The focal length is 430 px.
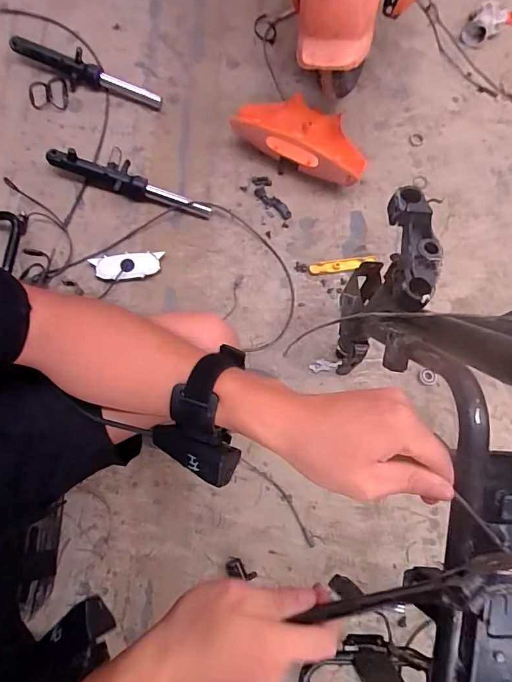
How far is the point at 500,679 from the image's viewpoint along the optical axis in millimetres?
302

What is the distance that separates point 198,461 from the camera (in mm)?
334

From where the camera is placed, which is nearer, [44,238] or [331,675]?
[331,675]

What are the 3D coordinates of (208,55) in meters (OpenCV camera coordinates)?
(-0.121, -0.692, 1.049)

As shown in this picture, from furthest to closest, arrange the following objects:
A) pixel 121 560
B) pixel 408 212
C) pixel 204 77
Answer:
pixel 204 77
pixel 121 560
pixel 408 212

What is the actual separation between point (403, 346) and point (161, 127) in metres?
0.832

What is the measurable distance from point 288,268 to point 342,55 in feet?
1.282

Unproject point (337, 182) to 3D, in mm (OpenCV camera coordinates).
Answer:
(173, -347, 969)

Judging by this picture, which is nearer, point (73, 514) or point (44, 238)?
point (73, 514)

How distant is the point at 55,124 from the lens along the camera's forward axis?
929 millimetres

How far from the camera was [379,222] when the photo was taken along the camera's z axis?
1.004 metres

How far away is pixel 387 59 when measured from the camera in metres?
1.131

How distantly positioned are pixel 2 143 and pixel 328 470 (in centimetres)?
100.8

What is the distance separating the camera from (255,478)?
2.649 feet

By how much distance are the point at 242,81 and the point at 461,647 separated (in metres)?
1.128

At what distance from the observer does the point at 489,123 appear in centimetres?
110.9

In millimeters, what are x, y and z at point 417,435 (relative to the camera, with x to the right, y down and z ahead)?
(98, 59, 274)

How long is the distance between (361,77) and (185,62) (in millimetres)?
433

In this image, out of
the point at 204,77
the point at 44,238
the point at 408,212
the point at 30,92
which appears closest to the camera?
the point at 408,212

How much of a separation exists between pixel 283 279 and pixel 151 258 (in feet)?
0.914

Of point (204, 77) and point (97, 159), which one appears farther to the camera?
point (204, 77)

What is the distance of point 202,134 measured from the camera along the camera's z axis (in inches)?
39.01

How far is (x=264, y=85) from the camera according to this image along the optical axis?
104.7 cm
